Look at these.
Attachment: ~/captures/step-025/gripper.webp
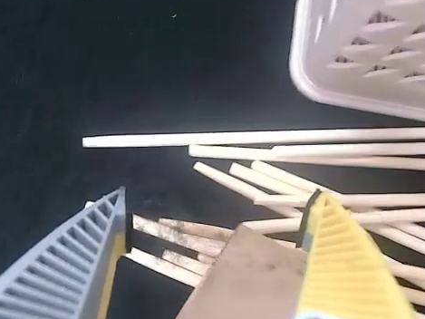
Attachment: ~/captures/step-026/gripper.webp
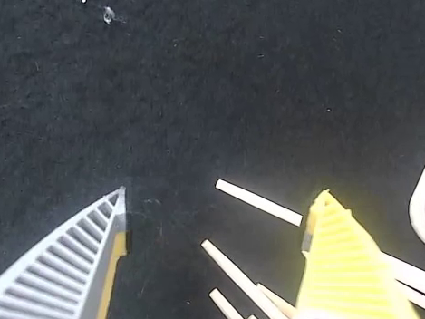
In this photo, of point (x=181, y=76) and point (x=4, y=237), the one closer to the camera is point (x=4, y=237).
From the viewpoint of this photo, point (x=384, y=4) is 27.7cm away.
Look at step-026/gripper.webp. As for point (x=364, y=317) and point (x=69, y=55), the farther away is point (x=69, y=55).
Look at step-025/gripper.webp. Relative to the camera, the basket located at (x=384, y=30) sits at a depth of 16.0cm.
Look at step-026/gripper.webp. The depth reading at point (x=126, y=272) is 18.6cm.
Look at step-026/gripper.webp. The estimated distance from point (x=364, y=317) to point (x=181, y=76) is 15.8cm.
